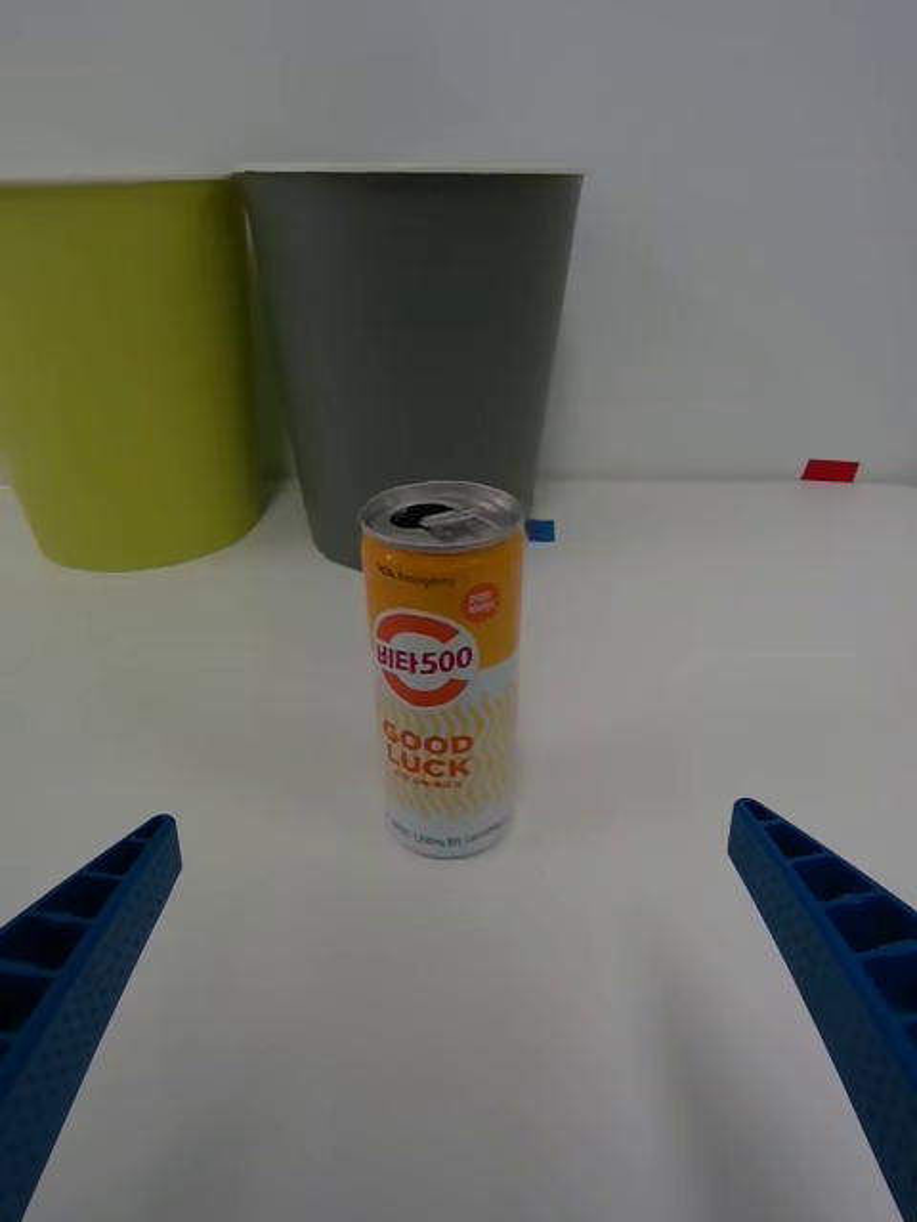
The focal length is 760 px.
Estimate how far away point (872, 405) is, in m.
0.591
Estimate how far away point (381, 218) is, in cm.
36.0
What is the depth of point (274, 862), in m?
0.285
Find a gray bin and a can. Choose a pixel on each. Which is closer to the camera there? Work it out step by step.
Gray bin: pixel (409, 354), depth ≈ 40.4 cm
Can: pixel (440, 669), depth ≈ 23.7 cm
Depths: 23.7 < 40.4
Answer: can
